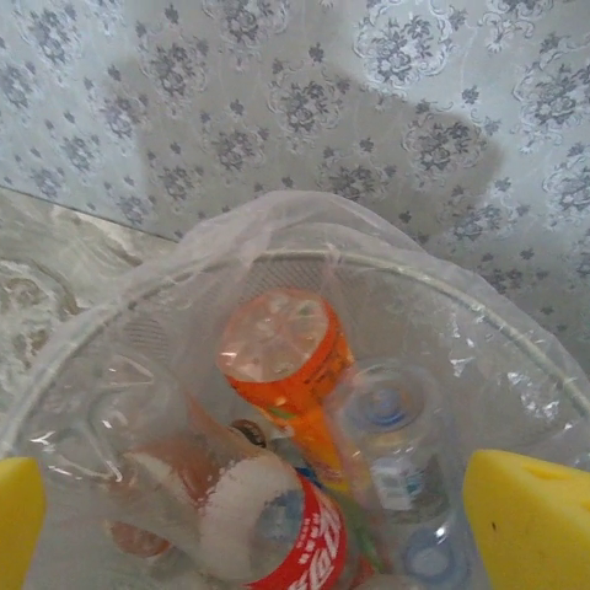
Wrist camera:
Sliding the red label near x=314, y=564 over to the bottle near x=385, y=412 would move it in the image in this vertical direction: up.
On the horizontal axis of the image, the gripper is positioned relative to the bottle on the left.
To avoid the red label, the gripper should sidestep left.
